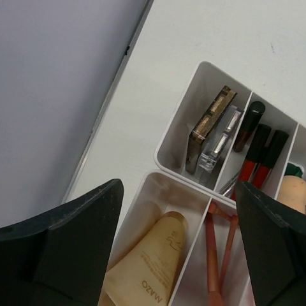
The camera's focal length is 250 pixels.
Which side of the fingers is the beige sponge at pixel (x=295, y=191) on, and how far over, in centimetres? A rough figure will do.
right by 11 cm

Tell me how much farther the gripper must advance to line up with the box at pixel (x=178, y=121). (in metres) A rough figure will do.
0.06 m

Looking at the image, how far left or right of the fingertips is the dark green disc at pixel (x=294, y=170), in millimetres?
right by 121 mm

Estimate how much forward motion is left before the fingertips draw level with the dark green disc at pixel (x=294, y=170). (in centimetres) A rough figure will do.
8 cm

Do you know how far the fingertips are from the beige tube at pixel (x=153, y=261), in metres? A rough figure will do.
0.07 m

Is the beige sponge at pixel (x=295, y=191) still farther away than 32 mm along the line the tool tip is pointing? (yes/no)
yes

